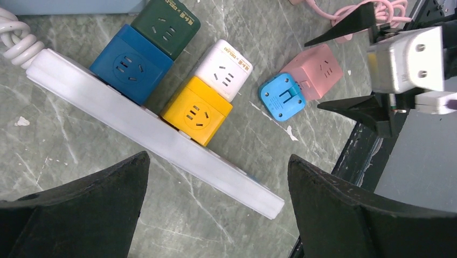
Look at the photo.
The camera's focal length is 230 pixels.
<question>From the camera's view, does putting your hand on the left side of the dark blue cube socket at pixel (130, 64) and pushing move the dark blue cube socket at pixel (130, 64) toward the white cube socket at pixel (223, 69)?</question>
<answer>yes</answer>
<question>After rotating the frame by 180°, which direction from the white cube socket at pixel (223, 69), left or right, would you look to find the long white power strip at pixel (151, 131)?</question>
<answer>right</answer>
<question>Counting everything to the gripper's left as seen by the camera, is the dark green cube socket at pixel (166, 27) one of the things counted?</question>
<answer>yes</answer>
